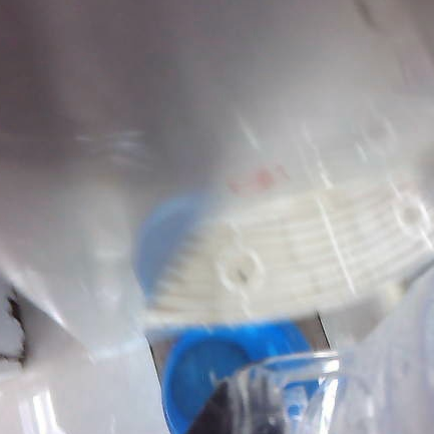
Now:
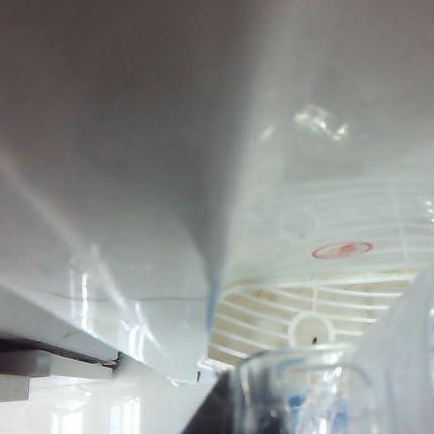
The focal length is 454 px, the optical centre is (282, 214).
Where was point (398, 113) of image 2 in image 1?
out of view
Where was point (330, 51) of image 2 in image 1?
out of view
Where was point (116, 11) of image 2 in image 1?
out of view
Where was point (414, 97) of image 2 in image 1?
out of view
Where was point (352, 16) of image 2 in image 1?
out of view
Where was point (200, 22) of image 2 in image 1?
out of view
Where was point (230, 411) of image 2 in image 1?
on the gripper
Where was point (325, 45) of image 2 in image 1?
out of view
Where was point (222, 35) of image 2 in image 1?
out of view
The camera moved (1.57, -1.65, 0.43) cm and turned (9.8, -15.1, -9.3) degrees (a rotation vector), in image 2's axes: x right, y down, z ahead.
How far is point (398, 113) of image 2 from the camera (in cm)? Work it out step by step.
In image 1: out of view, so can't triangulate
Estimated depth ≈ 7.5 cm
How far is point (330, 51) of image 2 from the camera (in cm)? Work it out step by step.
In image 1: out of view, so can't triangulate
Estimated depth ≈ 6.2 cm
